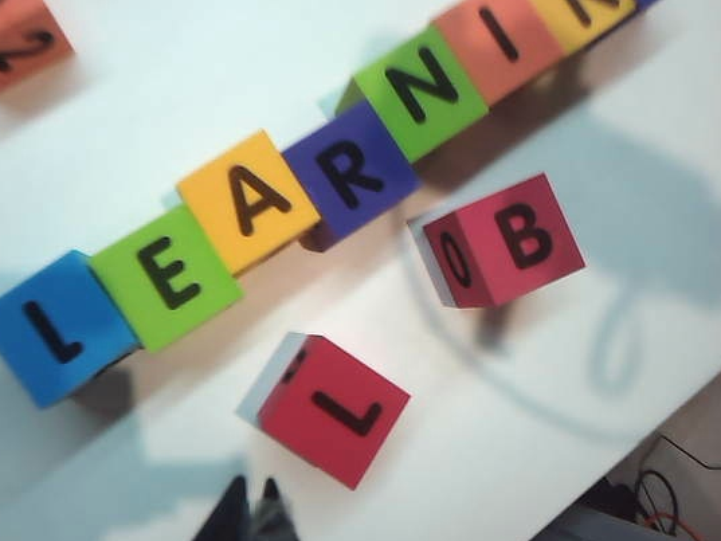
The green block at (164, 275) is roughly 48 millimetres across.
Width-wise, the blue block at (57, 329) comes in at 50 millimetres.
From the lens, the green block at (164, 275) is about 272 millimetres away.
